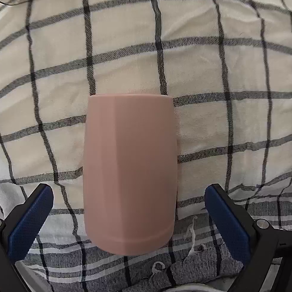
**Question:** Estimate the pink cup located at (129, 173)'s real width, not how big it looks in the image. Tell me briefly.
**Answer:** Probably around 6.4 cm.

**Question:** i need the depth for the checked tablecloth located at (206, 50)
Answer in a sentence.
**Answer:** The checked tablecloth located at (206, 50) sits about 13.9 cm away.

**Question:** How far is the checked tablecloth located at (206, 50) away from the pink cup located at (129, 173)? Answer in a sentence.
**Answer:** It comes to 12.2 cm.

